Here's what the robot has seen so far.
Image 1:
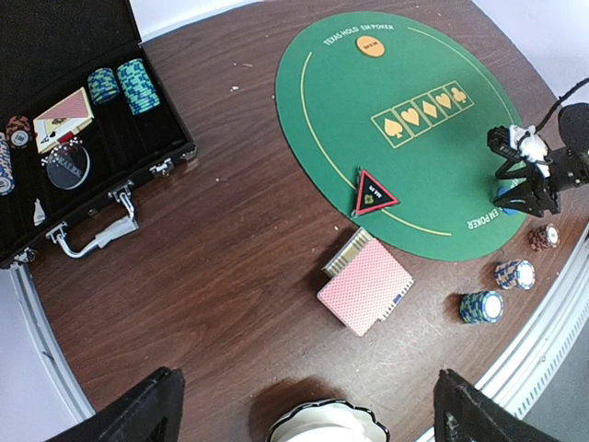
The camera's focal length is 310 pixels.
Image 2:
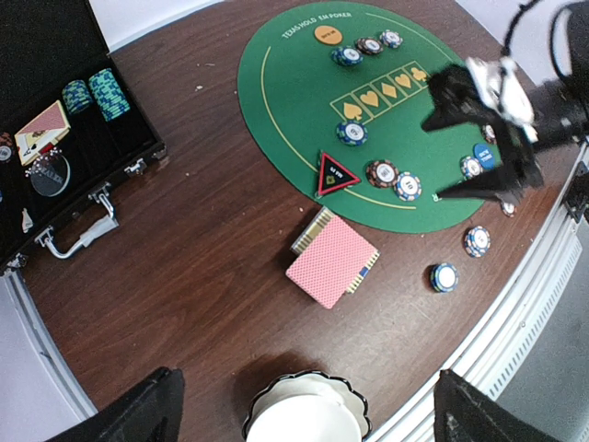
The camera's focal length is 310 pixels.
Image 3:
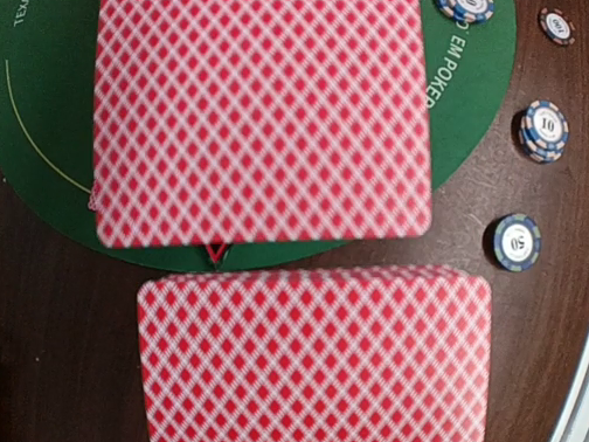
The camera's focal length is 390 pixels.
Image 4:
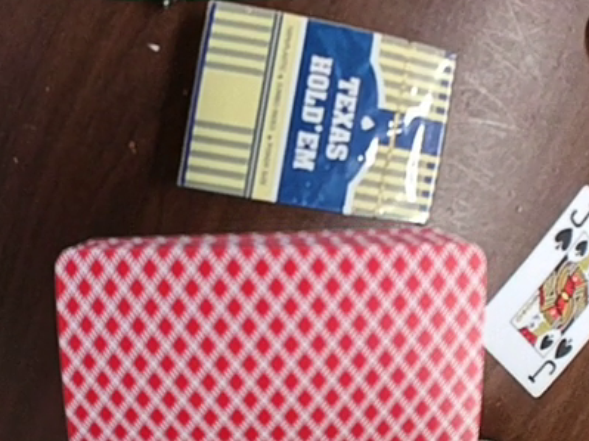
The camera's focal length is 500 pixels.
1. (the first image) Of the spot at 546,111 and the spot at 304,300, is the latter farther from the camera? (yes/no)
No
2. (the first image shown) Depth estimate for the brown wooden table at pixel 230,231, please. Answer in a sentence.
The distance between the lens and the brown wooden table at pixel 230,231 is 0.344m.
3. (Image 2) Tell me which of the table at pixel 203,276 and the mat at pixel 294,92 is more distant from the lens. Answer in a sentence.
Between the table at pixel 203,276 and the mat at pixel 294,92, the greater distance from the camera belongs to the mat.
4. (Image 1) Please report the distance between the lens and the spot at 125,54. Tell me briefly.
The camera is separated from the spot at 125,54 by 0.344m.
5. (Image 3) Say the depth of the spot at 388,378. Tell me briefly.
The spot at 388,378 sits 0.062m from the camera.
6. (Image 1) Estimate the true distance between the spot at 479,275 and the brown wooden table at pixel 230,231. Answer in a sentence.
From the spot at 479,275 to the brown wooden table at pixel 230,231 it is 0.341m.
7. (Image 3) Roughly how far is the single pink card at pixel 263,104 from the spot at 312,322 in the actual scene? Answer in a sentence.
The real-world distance between the single pink card at pixel 263,104 and the spot at 312,322 is approximately 0.037m.
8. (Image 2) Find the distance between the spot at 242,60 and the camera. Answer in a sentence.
The camera sees the spot at 242,60 at a depth of 0.428m.
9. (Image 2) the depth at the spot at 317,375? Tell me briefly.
From the lens, the spot at 317,375 is about 0.302m away.
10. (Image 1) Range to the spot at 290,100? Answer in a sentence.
Along the camera's viewing axis, the spot at 290,100 is 0.400m out.
